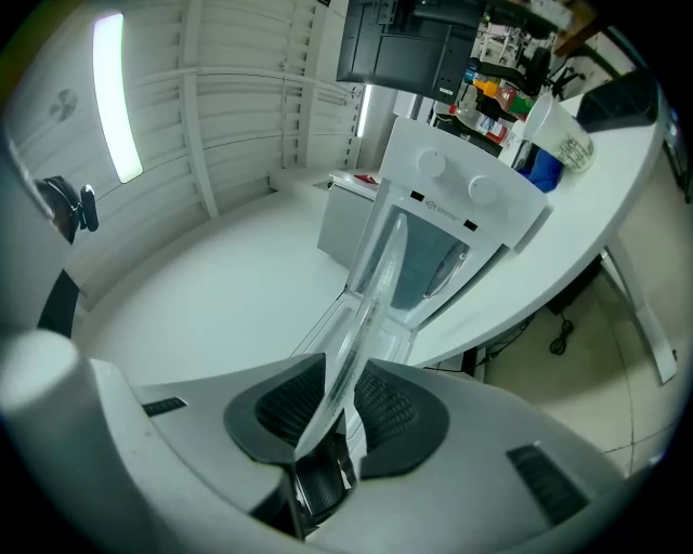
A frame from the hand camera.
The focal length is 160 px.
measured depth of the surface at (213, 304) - 95.8 centimeters
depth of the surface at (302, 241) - 151.0 centimeters
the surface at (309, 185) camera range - 187.4 centimeters
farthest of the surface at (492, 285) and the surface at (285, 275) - The surface at (285, 275)
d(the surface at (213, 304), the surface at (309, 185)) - 166.5 centimeters
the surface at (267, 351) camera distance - 85.2 centimeters
